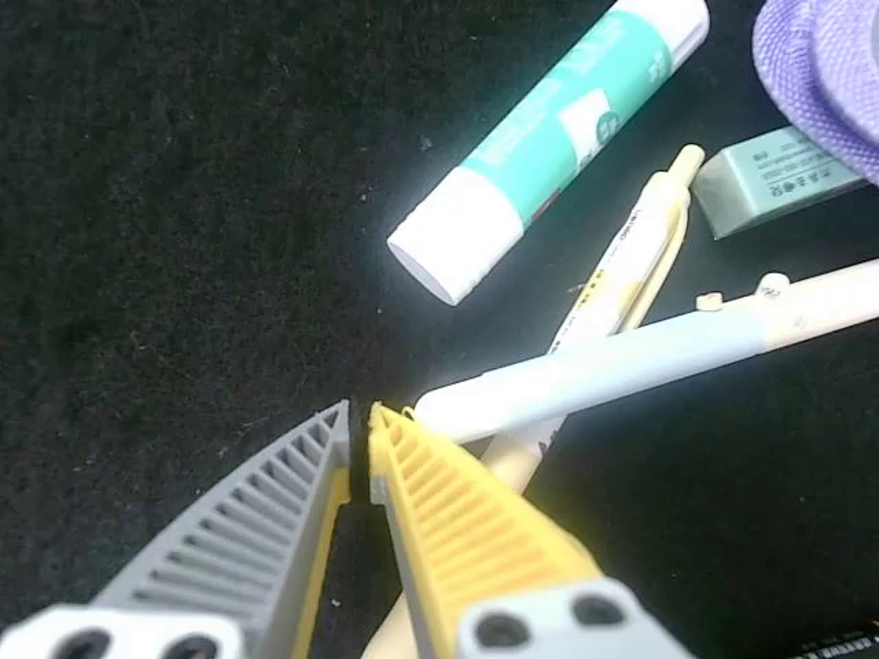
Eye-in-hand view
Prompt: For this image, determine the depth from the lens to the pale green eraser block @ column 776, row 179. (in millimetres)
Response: 131 mm

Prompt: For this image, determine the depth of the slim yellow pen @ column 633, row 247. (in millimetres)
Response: 134 mm

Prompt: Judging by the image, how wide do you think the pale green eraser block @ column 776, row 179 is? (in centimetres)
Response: 1.7 cm

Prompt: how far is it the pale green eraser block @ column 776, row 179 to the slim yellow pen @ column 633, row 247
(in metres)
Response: 0.032 m

